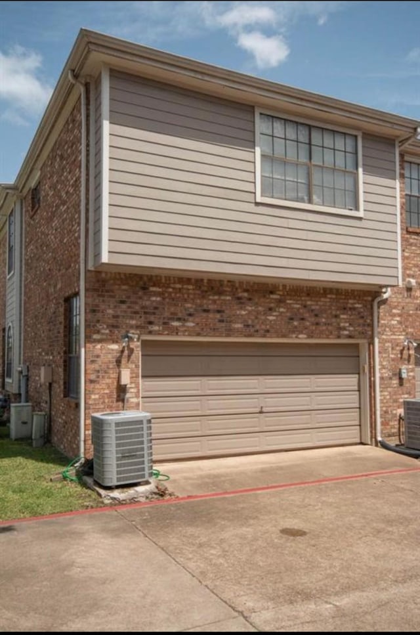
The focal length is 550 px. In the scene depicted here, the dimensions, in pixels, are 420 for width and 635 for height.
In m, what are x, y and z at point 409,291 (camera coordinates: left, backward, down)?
(-4.26, -11.77, -0.55)

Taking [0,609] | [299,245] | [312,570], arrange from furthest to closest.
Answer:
[299,245]
[312,570]
[0,609]

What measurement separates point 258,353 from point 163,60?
5.21 m

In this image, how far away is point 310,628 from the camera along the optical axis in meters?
3.87

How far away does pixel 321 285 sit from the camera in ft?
34.3

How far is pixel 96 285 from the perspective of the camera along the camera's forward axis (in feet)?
28.4

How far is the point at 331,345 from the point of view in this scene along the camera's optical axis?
1096cm

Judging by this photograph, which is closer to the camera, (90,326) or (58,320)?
(90,326)

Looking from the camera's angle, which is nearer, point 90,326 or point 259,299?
point 90,326

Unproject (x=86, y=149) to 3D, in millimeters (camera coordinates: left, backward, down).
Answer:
(2009, -8984, -2743)

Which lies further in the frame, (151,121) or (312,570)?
(151,121)

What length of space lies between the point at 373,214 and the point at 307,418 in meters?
4.13

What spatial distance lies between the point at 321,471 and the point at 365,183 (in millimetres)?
5421

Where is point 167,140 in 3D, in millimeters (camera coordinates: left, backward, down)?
(674, -8766, -2822)

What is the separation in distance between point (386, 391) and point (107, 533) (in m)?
7.14

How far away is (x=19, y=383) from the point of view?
49.4 feet

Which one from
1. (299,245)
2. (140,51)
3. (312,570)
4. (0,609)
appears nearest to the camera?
(0,609)

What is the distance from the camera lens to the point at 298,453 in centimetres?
1028

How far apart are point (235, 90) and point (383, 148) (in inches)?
137

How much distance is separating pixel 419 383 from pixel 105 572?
895 cm

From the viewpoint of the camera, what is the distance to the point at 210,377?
981 cm

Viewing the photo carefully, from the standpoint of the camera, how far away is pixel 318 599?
4336mm

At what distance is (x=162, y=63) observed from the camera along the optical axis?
841cm
